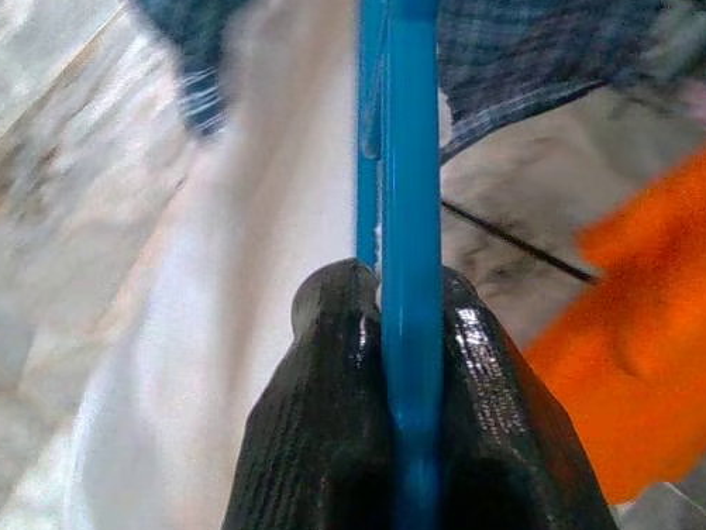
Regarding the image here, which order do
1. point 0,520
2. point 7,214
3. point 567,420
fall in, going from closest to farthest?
point 567,420 < point 0,520 < point 7,214

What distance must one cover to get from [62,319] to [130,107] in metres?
0.451

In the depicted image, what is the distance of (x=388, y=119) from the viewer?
0.073 metres

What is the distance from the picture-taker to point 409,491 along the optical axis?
2.37 inches

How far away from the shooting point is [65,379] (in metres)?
0.769

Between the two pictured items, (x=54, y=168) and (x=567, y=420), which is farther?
(x=54, y=168)

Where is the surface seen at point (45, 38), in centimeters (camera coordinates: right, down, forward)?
(-60.5, -44.5, 111.7)

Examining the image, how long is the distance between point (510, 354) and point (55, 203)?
0.985 meters

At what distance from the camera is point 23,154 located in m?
0.948

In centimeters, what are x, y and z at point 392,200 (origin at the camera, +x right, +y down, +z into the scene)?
(0.5, -0.7, 6.7)

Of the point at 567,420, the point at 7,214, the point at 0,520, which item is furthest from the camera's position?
the point at 7,214

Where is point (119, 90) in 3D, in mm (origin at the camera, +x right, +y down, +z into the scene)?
(-446, -331, 1084)

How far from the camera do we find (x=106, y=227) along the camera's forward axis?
0.909 metres

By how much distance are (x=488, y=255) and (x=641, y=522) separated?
48.6cm

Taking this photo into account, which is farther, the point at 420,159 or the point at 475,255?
the point at 475,255

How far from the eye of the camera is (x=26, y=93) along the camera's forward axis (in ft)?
3.360

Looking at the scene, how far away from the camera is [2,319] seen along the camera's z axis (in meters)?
0.796

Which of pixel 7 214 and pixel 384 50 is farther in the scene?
pixel 7 214

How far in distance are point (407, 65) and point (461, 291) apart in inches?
1.19

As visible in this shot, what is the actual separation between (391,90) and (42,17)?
1336 millimetres

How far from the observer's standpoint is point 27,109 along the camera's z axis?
3.294 feet

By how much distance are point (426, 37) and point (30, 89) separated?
116.2 cm

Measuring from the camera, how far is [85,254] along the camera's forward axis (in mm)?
875
